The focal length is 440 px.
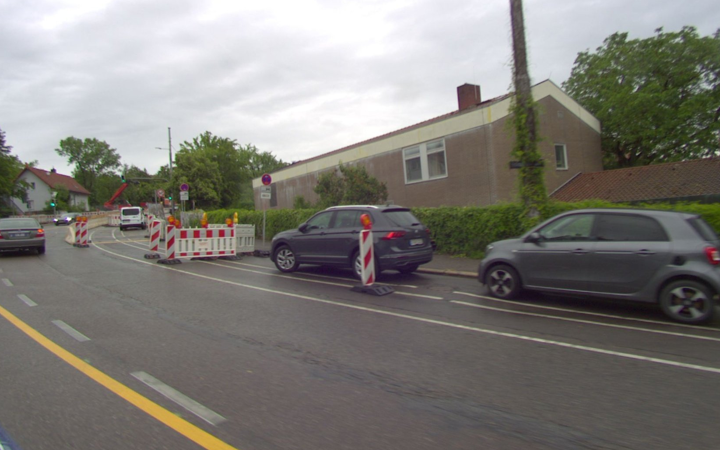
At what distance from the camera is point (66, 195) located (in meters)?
64.2

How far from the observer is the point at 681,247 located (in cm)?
618

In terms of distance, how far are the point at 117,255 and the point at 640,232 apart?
16358mm

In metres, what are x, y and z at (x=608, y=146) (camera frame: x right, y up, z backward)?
(16.66, 5.15, -30.25)

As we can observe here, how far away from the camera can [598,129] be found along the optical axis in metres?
27.9

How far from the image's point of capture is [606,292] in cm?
675

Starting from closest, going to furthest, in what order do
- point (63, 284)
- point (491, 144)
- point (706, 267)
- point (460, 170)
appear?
point (706, 267), point (63, 284), point (491, 144), point (460, 170)

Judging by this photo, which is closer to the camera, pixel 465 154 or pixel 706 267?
pixel 706 267

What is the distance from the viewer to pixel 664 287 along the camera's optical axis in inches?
251

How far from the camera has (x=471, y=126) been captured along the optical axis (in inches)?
864

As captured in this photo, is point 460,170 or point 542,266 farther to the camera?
point 460,170

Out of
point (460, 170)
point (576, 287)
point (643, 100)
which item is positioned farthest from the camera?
point (643, 100)

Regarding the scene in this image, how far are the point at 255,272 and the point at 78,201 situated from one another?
258 ft

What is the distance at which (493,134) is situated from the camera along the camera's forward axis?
69.7ft

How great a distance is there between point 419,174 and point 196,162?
31.9 meters

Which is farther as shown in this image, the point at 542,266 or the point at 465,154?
the point at 465,154

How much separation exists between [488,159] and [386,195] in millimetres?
6966

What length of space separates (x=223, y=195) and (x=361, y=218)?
59365 millimetres

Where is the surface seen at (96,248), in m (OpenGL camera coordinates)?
(-12.60, -1.11, -20.16)

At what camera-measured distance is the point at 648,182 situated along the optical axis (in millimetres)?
21243

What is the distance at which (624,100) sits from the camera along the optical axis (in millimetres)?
26432

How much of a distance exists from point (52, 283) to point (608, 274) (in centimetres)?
1099

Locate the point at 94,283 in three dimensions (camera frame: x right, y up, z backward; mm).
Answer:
(-6026, -1277, -9623)
